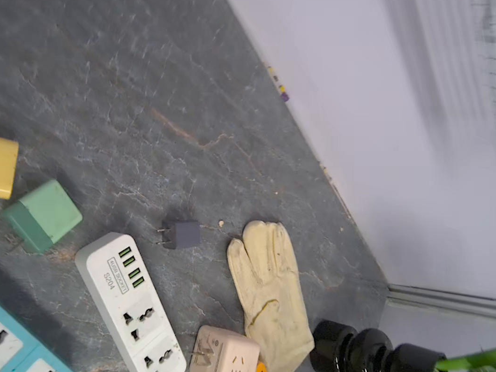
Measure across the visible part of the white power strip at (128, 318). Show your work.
Physical size ~ 5.6 cm
Endpoints: (108, 329), (161, 302)
Size in pixels = sqrt((161 - 108)**2 + (329 - 302)**2) = 59 px
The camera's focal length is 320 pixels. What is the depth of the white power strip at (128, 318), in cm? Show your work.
Depth = focal length * physical size / size in pixels = 320 * 5.6 / 59 = 30.4 cm
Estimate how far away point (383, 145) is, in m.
0.51
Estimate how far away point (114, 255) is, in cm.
28.8
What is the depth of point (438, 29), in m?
0.37
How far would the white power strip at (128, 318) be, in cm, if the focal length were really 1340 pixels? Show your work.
Depth = focal length * physical size / size in pixels = 1340 * 5.6 / 59 = 127.2 cm
